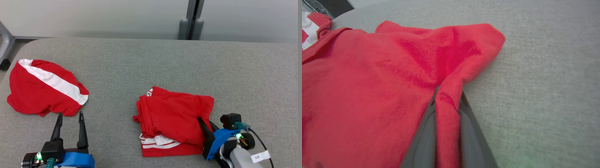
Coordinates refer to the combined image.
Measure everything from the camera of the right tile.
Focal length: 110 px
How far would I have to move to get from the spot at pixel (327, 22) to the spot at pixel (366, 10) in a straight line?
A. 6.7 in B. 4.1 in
B
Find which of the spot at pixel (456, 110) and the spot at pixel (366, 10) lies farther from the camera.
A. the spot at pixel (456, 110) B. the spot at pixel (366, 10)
B
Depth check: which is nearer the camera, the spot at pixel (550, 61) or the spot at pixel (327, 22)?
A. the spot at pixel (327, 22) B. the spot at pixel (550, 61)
B
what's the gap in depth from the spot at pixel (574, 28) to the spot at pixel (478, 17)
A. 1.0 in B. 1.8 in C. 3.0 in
B
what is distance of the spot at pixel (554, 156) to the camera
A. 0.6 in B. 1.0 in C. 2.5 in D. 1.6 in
C
